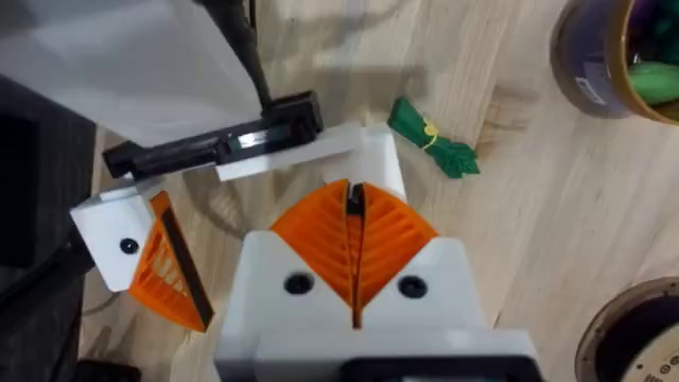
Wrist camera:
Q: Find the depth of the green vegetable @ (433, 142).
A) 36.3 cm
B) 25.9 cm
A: A
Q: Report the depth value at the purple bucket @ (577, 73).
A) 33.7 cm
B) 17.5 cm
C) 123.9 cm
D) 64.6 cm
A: A
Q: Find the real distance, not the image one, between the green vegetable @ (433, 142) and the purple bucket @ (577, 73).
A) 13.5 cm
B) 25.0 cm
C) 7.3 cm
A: A
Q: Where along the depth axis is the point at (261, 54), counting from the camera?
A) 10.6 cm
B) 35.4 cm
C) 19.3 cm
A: B
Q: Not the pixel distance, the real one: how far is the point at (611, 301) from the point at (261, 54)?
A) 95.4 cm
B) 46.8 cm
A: B
